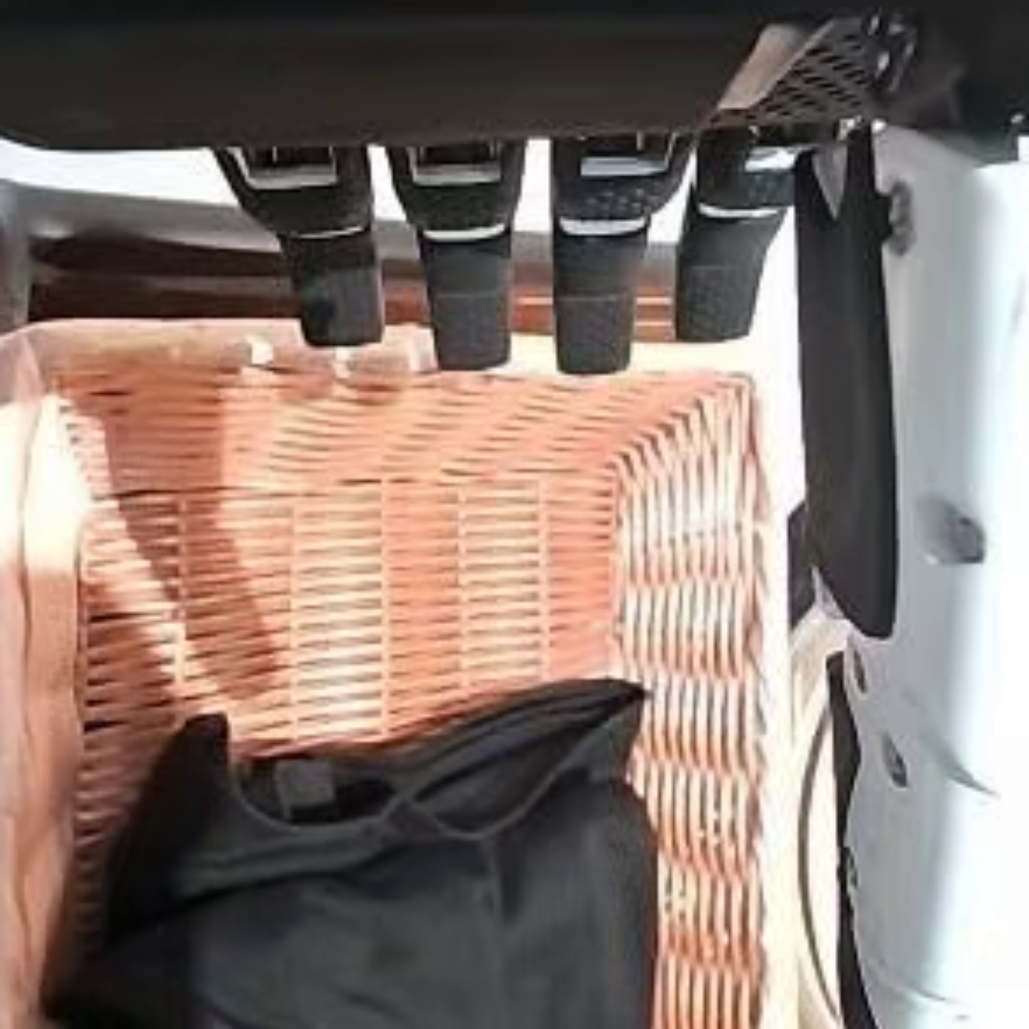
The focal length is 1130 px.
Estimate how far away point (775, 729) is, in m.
0.371
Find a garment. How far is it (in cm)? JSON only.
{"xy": [376, 1020], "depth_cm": 29.8}
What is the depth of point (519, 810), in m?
0.347
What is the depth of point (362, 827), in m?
0.314
